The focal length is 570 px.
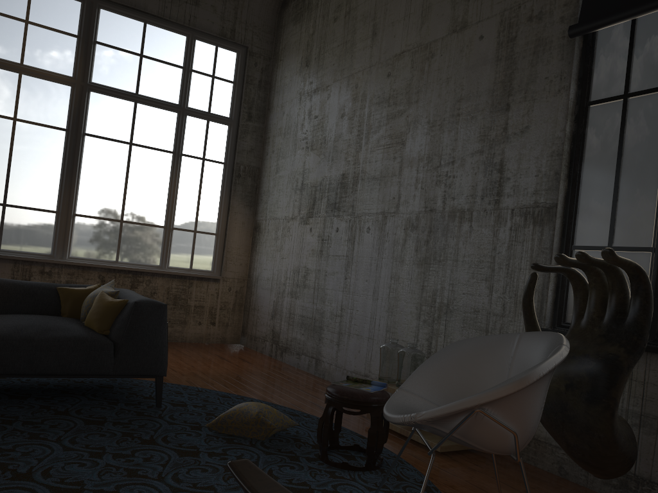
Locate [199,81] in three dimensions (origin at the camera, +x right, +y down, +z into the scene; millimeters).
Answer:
(-1819, -2574, 8004)

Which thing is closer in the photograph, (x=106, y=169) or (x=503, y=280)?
(x=503, y=280)

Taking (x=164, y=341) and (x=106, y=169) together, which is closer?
(x=164, y=341)

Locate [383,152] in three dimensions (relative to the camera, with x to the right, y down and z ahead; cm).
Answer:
(56, -117, 593)

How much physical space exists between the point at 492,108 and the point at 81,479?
3.97 metres

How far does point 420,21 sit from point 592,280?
136 inches

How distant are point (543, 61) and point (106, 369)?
401 cm

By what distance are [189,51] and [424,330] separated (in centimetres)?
529

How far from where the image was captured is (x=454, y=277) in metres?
4.87

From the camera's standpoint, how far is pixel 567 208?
13.4 feet

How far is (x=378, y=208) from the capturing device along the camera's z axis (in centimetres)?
590

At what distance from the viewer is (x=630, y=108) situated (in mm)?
3813

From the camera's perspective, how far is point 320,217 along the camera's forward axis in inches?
270

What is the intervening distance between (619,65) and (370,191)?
2.71m

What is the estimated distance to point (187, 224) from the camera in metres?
8.01

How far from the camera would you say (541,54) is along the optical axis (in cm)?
435

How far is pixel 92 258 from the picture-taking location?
737 centimetres

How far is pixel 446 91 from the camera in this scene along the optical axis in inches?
205

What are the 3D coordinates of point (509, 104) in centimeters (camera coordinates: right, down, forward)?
(144, -128, 456)

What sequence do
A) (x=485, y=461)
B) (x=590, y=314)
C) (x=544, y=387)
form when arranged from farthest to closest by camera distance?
(x=485, y=461) → (x=590, y=314) → (x=544, y=387)

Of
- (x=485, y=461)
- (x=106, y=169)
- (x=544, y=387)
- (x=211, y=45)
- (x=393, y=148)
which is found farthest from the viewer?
(x=211, y=45)

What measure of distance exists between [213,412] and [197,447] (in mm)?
868

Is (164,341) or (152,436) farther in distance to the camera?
(164,341)
